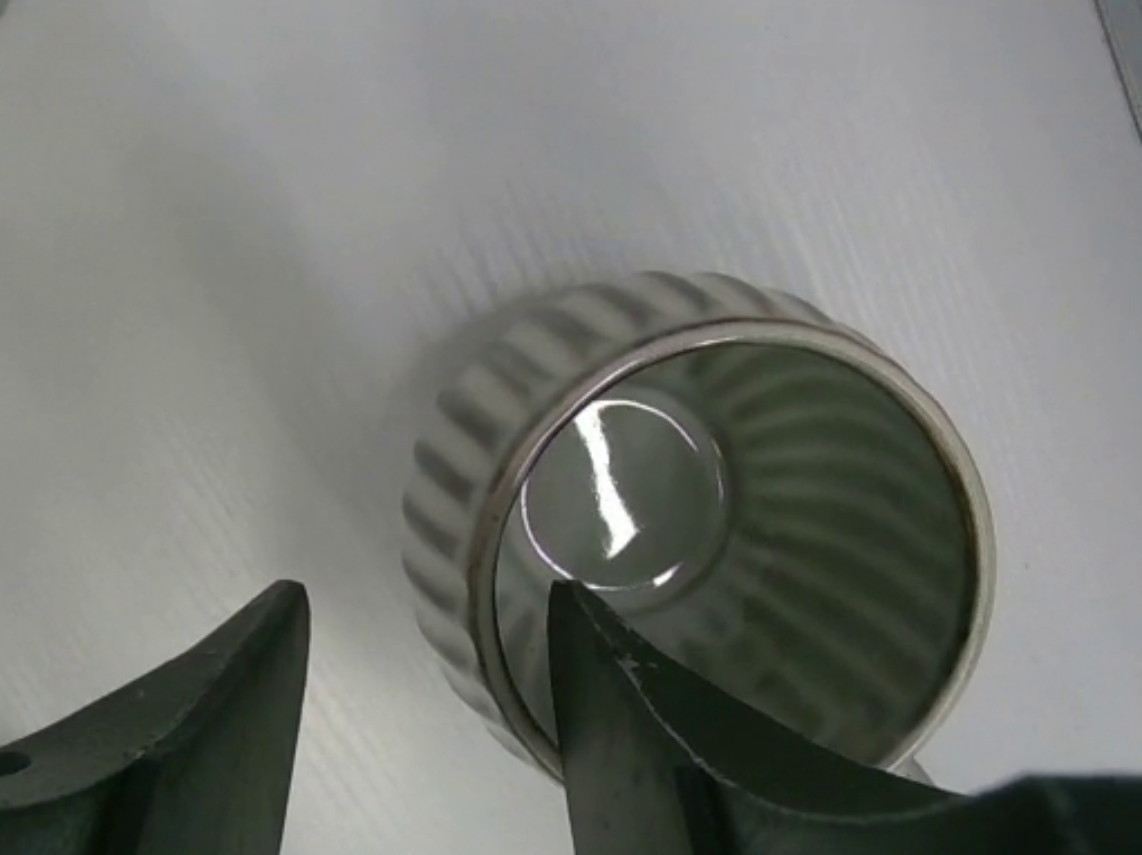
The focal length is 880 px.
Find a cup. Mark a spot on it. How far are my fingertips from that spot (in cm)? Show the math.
Where the fingertips would meet: pixel (425, 599), depth ≈ 14.9 cm
Cup: pixel (695, 448), depth ≈ 21.1 cm
Forward = object depth - fingertip depth = 21.1 - 14.9 = 6.2 cm
Right of the fingertips ≈ 6.3 cm
Down from the fingertips ≈ -2.8 cm
Total distance = √(forward² + right² + down²) = √(6.2² + 6.3² + (-2.8)²) = 9.3 cm
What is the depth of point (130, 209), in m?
0.192
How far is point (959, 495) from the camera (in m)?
0.143
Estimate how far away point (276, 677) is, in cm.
11.9
